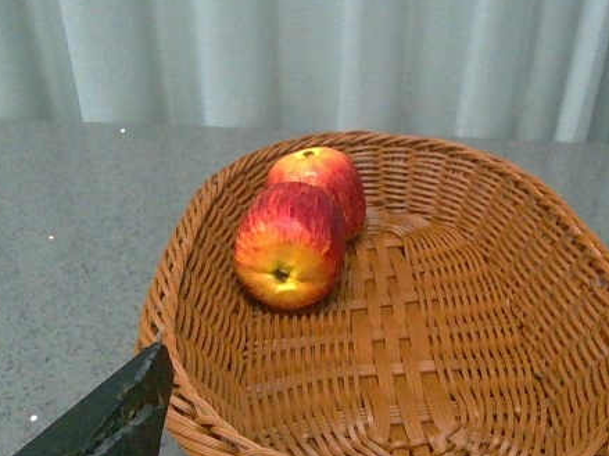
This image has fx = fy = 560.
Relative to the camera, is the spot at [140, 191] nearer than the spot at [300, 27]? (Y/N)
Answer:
Y.
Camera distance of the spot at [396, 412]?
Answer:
266 mm.
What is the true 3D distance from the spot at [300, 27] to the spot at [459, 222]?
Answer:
339 mm.
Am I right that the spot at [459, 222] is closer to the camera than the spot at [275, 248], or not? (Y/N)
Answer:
N.
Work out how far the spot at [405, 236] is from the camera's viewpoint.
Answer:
413 mm.
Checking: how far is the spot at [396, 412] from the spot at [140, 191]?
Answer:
342 mm.
